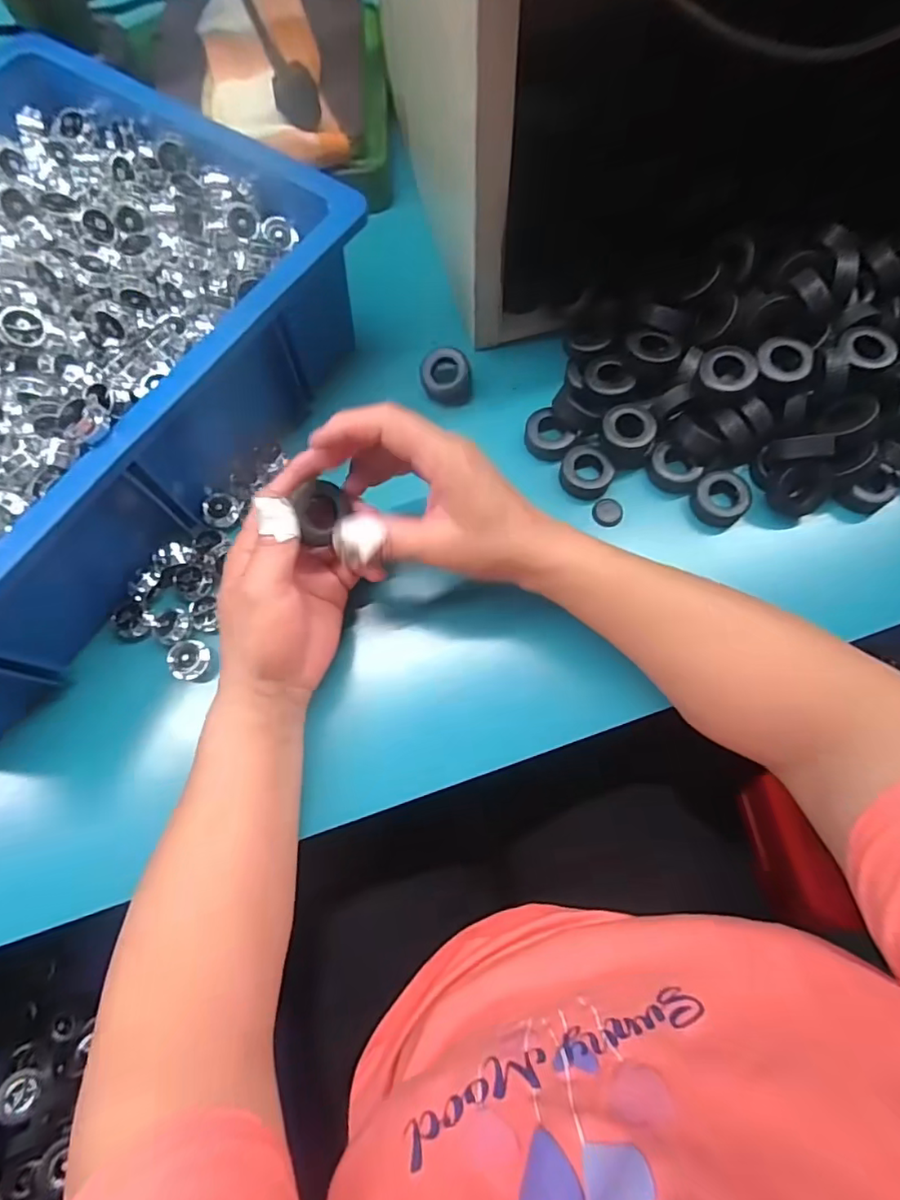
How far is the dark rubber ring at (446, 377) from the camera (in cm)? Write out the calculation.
Edges: (447, 347), (447, 406)
Real span ≈ 4.5 cm
Span in pixels = 406 − 347 = 59 px
Focal length ≈ 550 px
Distance from the camera = focal length × real span ÷ span in pixels = 550 × 4.5 ÷ 59 = 41.9 cm
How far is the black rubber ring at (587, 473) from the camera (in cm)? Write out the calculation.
Edges: (559, 472), (615, 472)
Real span ≈ 4.0 cm
Span in pixels = 615 − 559 = 56 px
Distance from the camera = focal length × real span ÷ span in pixels = 550 × 4.0 ÷ 56 = 39.3 cm
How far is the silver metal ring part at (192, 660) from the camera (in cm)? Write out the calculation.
Edges: (166, 660), (212, 660)
Real span ≈ 3.0 cm
Span in pixels = 212 − 166 = 46 px
Distance from the camera = focal length × real span ÷ span in pixels = 550 × 3.0 ÷ 46 = 35.9 cm
